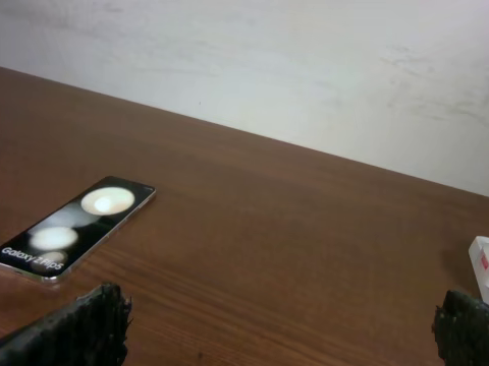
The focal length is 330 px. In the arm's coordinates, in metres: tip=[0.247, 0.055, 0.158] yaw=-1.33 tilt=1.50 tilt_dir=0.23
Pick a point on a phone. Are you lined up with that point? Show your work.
Phone: pixel (47, 249)
Spot straight below the gripper: below the image
Offset right in the image ≈ -0.201 m
Offset up in the image ≈ 0.168 m
Image right, in the arm's axes = (cos(yaw), sin(yaw)) = (cos(-1.33), sin(-1.33)) = (0.238, -0.971)
Image up, in the arm's axes = (-sin(yaw), cos(yaw)) = (0.971, 0.238)
Move = offset right * image right + offset up * image up = -0.201 * (0.238, -0.971) + 0.168 * (0.971, 0.238) = (0.115, 0.235) m
New position = tip + move = (0.247, 0.055) + (0.115, 0.235) = (0.362, 0.290) m
Distance to move = sqrt(0.115^2 + 0.235^2) = 0.262 m
Lined up (within 0.02 m)? 0.262 >= 0.02, so no
